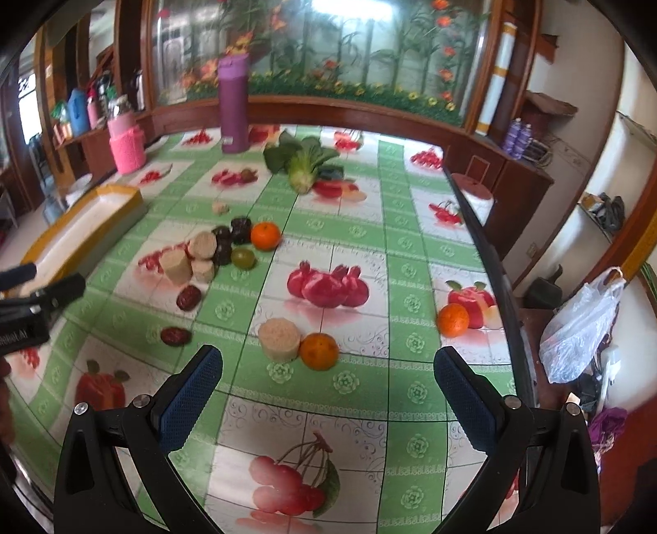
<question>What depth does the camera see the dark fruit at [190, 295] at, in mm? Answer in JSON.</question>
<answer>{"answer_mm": 225}</answer>
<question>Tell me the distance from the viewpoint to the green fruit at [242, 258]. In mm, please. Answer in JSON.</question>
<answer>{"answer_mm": 260}</answer>
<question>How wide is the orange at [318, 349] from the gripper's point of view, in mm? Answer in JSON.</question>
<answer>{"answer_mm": 33}</answer>
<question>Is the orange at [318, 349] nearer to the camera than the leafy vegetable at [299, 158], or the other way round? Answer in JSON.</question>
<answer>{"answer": "orange"}</answer>
